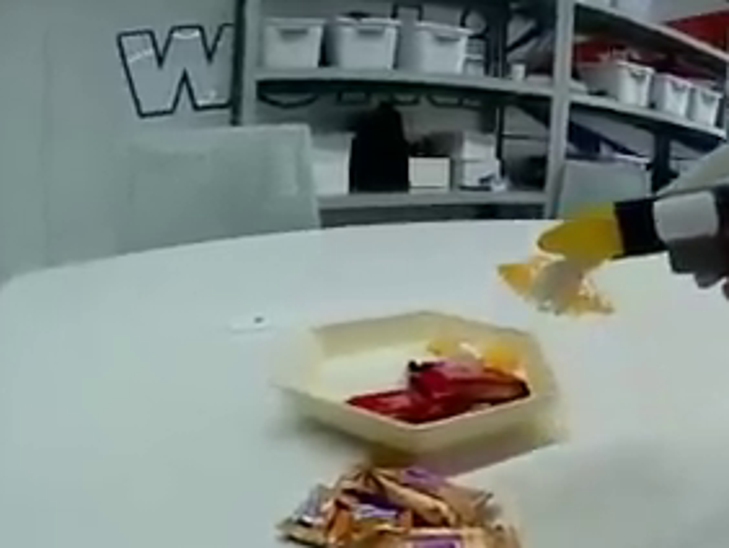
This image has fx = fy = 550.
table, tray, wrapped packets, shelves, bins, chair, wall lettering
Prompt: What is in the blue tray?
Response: The tray is cream rather than blue, and it holds red packets and some yellowish items.

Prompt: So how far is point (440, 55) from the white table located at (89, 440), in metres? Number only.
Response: 2.38

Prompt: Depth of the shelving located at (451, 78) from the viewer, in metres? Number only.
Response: 2.37

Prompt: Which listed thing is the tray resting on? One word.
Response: Table

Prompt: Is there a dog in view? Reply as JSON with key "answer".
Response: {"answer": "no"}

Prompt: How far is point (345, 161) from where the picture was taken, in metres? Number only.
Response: 2.65

